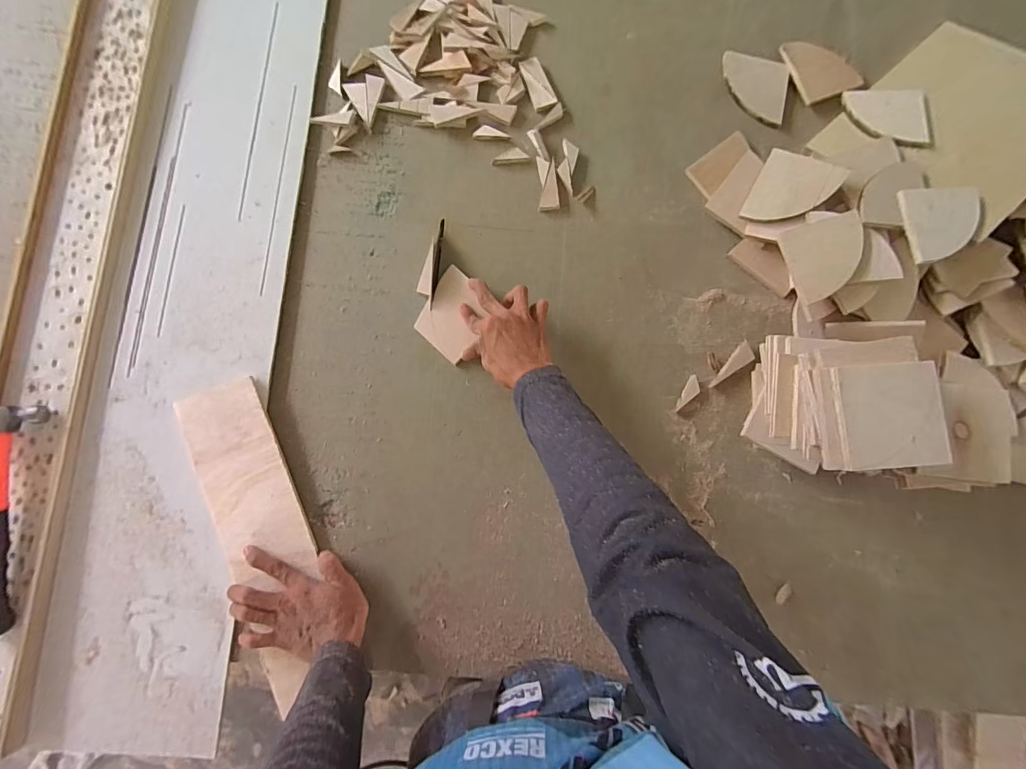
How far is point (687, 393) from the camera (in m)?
0.599
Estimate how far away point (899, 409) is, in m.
0.425
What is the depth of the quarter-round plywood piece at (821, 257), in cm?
55.2
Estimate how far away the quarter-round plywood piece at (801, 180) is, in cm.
58.5
